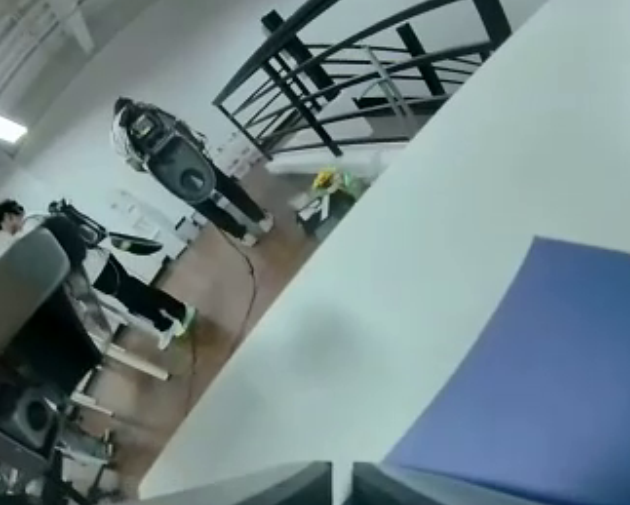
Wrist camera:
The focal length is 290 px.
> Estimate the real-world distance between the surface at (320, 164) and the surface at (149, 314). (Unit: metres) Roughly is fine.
1.76 m
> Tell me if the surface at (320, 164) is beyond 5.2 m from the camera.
nope
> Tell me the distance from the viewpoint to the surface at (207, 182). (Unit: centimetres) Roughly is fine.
193 cm
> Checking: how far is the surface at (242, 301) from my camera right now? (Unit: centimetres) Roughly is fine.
201 cm
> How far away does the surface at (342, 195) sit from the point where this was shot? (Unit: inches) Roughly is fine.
74 in
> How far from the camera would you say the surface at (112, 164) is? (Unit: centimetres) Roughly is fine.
361 cm
